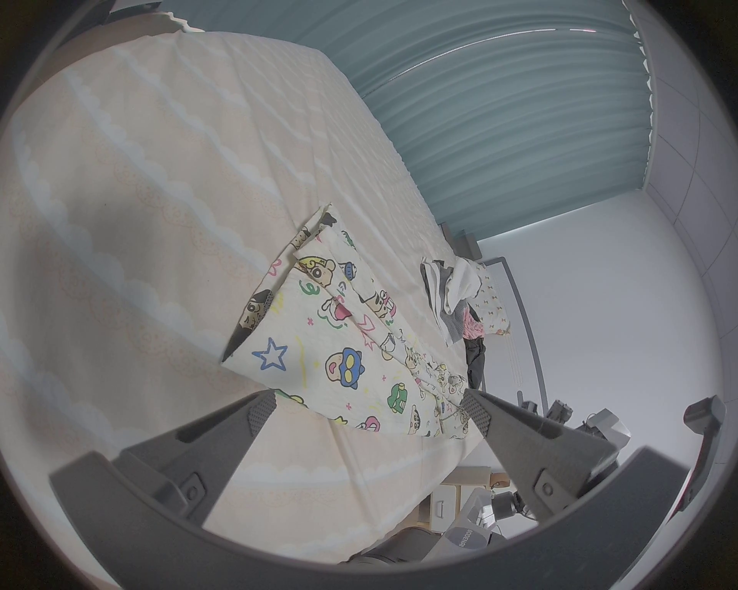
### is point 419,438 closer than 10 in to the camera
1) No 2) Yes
1) No

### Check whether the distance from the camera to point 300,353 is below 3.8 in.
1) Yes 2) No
2) No

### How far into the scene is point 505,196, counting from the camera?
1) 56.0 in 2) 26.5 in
1) 56.0 in

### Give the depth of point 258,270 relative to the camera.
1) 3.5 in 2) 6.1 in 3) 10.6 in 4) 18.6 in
2) 6.1 in

